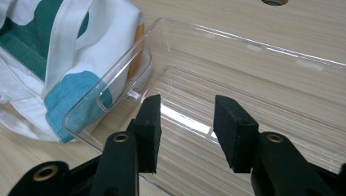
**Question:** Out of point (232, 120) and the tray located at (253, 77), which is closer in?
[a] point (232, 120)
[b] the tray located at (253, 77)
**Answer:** a

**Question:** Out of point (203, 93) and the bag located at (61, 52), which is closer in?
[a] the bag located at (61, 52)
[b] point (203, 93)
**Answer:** a

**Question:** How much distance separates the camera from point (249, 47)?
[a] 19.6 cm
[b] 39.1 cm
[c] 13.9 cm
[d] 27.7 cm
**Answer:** d

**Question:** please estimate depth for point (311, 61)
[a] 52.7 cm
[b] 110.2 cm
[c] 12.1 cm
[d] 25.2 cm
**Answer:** d

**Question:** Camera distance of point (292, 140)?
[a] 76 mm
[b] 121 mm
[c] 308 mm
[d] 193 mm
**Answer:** d

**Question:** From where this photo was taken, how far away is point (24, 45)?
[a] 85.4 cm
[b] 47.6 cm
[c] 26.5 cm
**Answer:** c

